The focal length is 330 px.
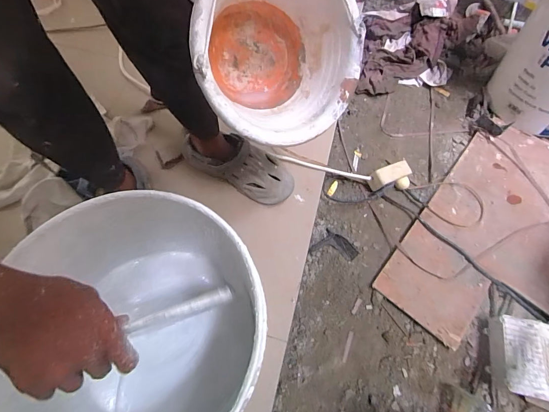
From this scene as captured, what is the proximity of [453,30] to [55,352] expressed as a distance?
127.8cm

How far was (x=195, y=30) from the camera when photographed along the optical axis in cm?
37.5

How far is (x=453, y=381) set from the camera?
681 mm

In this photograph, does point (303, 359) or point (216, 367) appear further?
point (303, 359)

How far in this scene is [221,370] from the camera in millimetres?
520

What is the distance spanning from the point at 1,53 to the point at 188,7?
272 mm

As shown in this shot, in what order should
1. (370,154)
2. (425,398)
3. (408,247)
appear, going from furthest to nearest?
(370,154) > (408,247) > (425,398)

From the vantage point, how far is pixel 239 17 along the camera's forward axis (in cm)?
53.8

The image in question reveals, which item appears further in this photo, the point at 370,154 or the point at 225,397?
the point at 370,154

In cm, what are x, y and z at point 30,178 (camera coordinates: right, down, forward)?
(-53.4, -6.3, 72.3)

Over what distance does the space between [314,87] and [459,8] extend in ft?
2.98

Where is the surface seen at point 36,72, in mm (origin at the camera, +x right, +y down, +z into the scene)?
(-323, -183, 433)

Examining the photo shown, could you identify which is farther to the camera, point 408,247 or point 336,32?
point 408,247

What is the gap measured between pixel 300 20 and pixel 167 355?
58.4 centimetres

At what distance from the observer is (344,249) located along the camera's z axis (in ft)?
2.55

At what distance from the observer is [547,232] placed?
790mm

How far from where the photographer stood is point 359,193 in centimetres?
84.7

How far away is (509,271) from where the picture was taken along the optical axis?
29.77 inches

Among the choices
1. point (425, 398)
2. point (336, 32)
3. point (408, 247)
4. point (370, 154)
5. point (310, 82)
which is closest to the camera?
point (336, 32)

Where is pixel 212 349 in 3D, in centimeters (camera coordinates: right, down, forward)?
(-9.5, 21.9, 53.5)

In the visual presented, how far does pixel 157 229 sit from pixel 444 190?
70.2 centimetres

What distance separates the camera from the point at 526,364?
630 mm

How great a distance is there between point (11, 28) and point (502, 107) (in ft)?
3.78
